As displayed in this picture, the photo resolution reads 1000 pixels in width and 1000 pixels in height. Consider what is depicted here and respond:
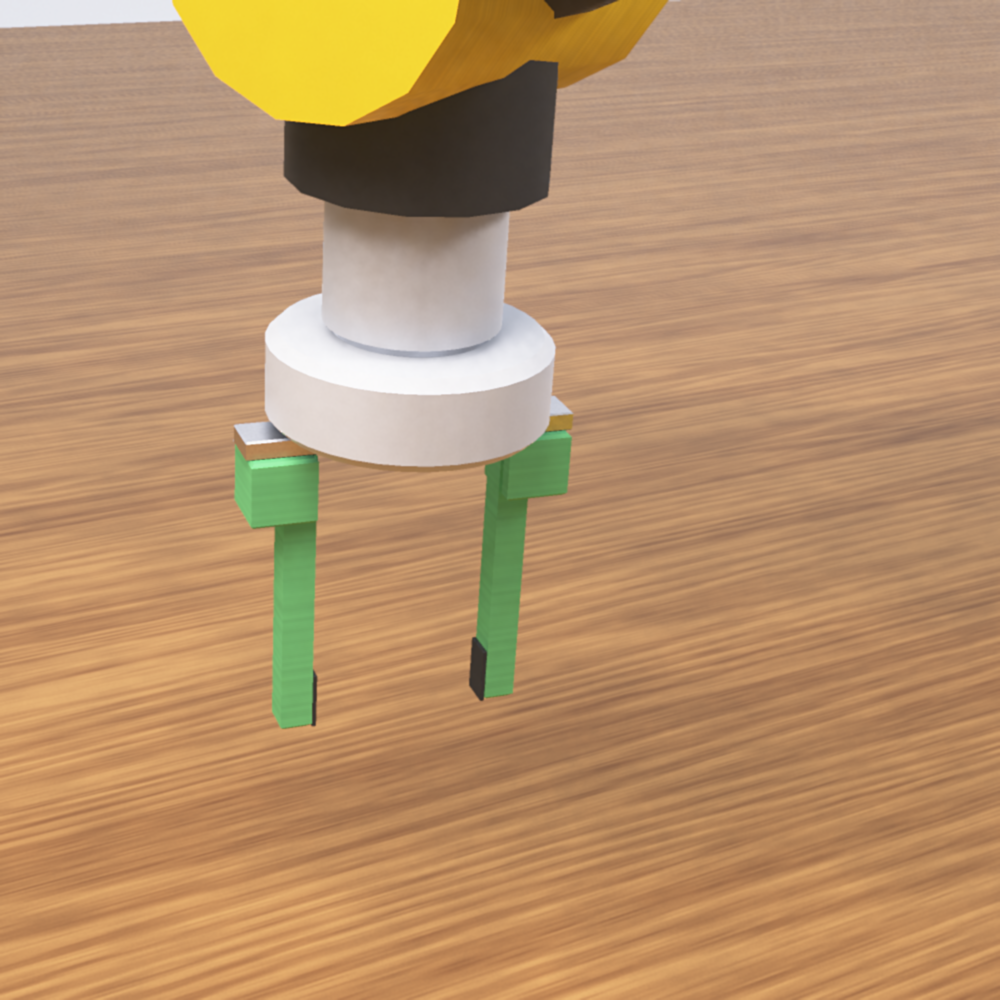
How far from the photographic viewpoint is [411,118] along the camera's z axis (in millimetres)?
472

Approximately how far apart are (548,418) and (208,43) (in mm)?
145

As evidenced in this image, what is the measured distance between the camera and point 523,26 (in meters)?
0.459

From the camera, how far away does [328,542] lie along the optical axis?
3.227 feet

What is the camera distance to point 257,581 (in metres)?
0.929

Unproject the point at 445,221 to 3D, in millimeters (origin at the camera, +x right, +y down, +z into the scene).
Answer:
(-15, -75, 497)

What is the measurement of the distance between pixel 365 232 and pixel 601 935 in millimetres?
257

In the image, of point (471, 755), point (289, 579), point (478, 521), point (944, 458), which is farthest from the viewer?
point (944, 458)

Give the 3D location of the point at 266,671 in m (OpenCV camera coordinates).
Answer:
(-0.104, 0.076, 0.824)

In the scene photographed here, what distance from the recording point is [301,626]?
1.832 ft

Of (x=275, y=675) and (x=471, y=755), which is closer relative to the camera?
(x=275, y=675)

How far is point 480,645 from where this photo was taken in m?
0.591

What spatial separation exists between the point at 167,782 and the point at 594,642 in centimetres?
22.3

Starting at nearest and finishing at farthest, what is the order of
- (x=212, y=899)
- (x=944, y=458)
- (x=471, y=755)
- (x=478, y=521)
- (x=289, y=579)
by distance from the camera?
(x=289, y=579) < (x=212, y=899) < (x=471, y=755) < (x=478, y=521) < (x=944, y=458)

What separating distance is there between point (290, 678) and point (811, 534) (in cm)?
49.0

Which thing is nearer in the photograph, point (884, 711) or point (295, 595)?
point (295, 595)

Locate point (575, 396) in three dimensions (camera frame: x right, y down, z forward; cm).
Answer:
(5.1, -7.0, 126.0)

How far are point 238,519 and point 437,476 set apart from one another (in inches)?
5.19

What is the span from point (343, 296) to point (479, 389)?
0.047 m

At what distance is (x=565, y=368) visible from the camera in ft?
4.370

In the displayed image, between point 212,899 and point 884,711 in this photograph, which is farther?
point 884,711

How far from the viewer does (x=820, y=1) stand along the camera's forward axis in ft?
17.284

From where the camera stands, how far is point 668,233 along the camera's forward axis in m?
1.837
